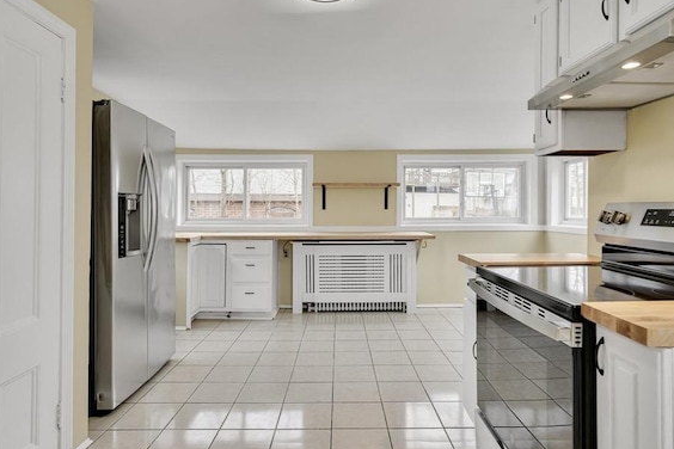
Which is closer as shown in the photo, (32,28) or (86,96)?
(32,28)

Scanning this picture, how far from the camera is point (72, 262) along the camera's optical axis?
6.29 feet

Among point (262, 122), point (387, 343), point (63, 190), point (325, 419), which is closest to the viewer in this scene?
point (63, 190)

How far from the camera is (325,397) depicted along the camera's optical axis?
264 centimetres

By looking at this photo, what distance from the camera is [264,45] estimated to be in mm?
2620

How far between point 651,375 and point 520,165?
4725 mm

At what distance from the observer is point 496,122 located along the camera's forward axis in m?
4.54

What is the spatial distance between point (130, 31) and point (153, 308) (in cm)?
178

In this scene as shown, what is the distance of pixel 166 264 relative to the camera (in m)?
3.02

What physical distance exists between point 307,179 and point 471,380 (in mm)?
3451

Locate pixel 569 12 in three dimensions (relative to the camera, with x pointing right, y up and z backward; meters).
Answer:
(1.07, 0.98, -1.90)

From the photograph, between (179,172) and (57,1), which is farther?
(179,172)

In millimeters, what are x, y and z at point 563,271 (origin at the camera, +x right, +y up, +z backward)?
(994, -207, -1828)

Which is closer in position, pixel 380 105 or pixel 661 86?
pixel 661 86

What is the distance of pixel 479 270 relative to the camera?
2030mm

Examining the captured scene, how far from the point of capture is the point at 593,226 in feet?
8.03

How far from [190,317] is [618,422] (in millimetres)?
3881

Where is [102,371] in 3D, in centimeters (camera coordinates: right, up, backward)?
(-135, -85, -235)

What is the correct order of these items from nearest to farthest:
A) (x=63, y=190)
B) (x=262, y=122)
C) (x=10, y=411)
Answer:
(x=10, y=411), (x=63, y=190), (x=262, y=122)

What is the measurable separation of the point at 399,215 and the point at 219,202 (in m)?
2.33

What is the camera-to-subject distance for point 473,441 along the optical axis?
2.13 m

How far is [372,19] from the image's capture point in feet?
7.46

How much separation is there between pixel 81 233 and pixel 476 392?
7.02 ft
